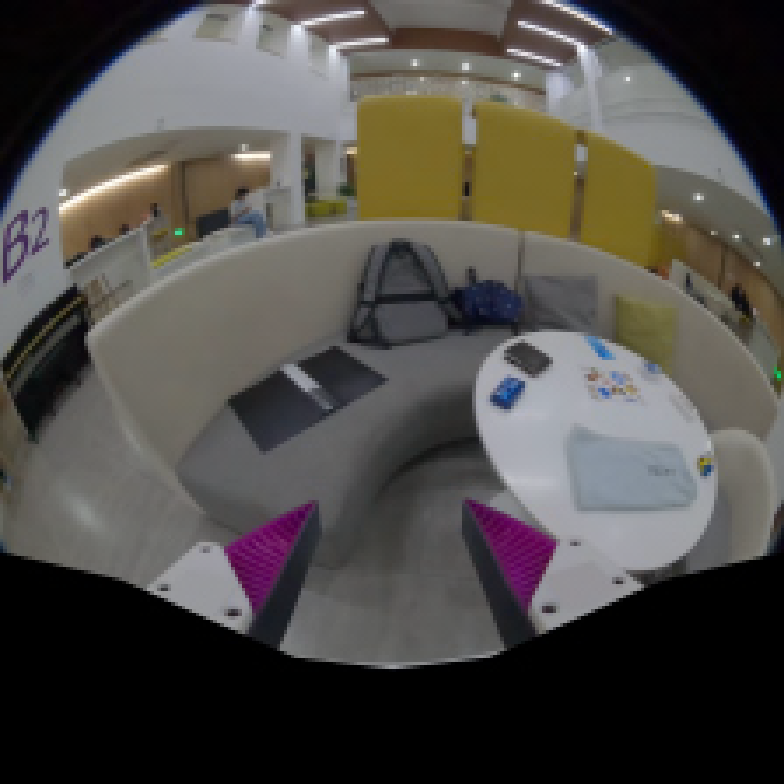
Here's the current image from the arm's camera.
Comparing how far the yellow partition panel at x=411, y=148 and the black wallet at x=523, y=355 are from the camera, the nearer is the black wallet.
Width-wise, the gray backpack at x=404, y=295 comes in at 16.3 inches.
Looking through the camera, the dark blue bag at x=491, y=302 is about 53.0 inches away.
